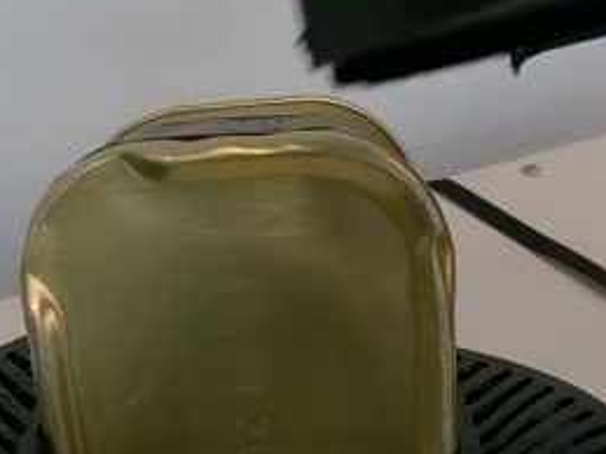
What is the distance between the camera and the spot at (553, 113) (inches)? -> 29.0 inches.
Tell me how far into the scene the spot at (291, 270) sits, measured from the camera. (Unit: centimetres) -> 10.1 centimetres.
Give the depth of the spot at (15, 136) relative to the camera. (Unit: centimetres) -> 46.8 centimetres.
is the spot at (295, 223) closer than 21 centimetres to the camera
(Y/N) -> Y.
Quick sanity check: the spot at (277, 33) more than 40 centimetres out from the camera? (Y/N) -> Y.
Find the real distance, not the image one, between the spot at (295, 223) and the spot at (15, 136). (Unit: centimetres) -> 39.8 centimetres.
